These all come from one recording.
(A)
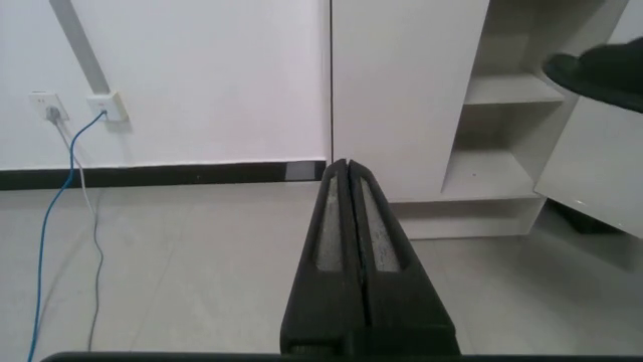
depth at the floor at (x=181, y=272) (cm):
67.5
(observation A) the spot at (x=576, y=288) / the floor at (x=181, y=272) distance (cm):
78.9
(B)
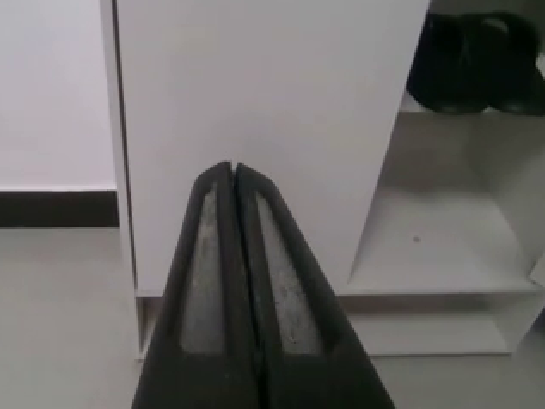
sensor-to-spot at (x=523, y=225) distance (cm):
63.2
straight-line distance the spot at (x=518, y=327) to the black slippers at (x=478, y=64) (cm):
31.9
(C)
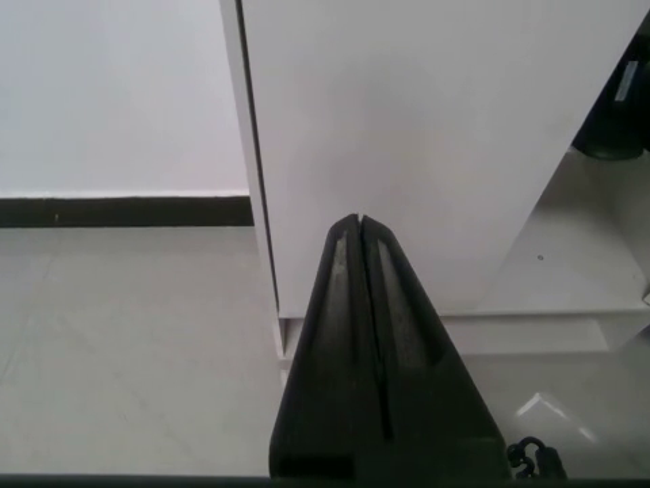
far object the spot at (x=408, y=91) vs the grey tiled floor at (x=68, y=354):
grey tiled floor at (x=68, y=354)
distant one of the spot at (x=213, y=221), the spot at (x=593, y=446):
spot at (x=213, y=221)
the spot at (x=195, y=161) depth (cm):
57.4
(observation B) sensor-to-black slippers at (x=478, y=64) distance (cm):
53.2
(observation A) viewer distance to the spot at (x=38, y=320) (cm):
61.3
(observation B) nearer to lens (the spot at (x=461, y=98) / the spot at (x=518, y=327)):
spot at (x=461, y=98)
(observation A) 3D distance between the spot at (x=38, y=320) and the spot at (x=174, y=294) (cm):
24.8
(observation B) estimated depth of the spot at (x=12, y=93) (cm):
61.2
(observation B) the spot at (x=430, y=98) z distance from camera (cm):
50.0
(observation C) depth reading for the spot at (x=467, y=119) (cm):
26.6
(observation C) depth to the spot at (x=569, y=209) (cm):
52.7
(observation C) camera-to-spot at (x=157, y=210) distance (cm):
62.5
